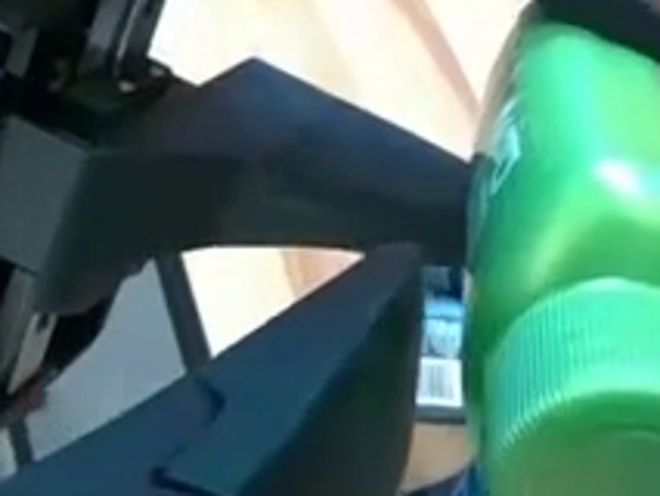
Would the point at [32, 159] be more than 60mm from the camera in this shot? yes
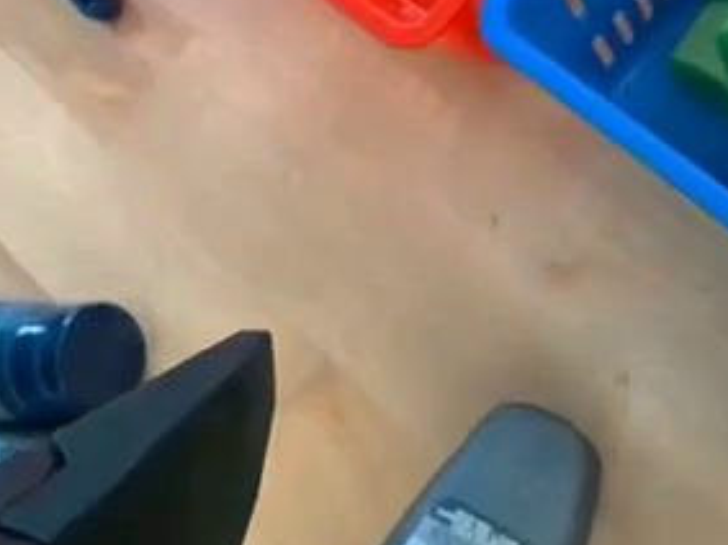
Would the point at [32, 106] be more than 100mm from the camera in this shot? yes
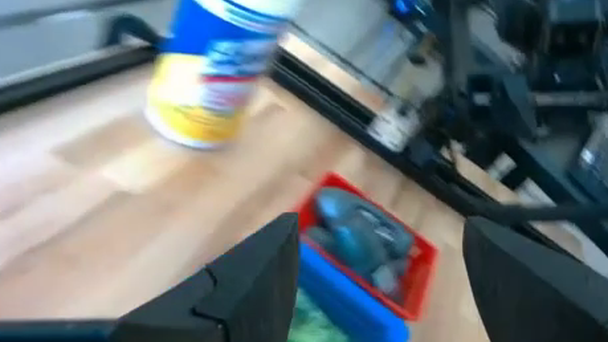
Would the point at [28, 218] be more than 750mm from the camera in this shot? no
